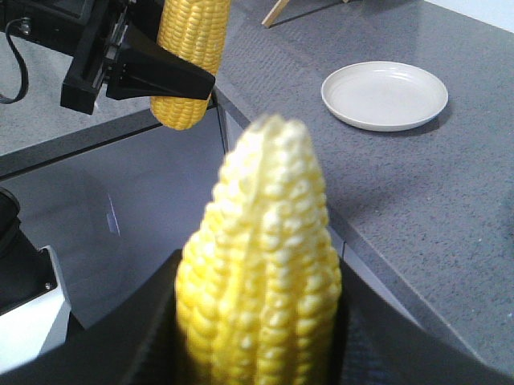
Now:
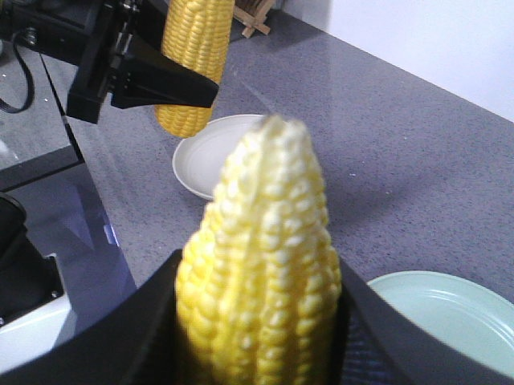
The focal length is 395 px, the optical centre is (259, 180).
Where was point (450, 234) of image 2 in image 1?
[442, 229]
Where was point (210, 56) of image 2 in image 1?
[207, 47]
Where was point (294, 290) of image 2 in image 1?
moved
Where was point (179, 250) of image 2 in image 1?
on the gripper
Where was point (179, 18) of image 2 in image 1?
[176, 8]
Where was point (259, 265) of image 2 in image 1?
moved
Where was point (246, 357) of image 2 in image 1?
moved
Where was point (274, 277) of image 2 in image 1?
moved
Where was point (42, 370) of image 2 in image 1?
on the gripper
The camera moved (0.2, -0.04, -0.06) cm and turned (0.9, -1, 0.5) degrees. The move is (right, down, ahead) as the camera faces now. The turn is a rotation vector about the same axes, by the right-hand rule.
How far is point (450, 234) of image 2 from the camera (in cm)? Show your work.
In image 1: (442, 229)
Lens distortion: small
With the camera's turn undone = (442, 229) rotated by (-0.9, 1, -0.5) degrees = (451, 234)
Parallax in x = 451 − 450 = 1 px, too small to triangulate
Depth by eye ≈ 48.3 cm
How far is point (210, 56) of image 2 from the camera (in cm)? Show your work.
In image 1: (207, 47)
Lens distortion: small
With the camera's turn undone = (207, 47) rotated by (-0.9, 1, -0.5) degrees = (213, 55)
Parallax in x = 213 − 210 = 3 px, too small to triangulate
Depth by eye ≈ 28.8 cm
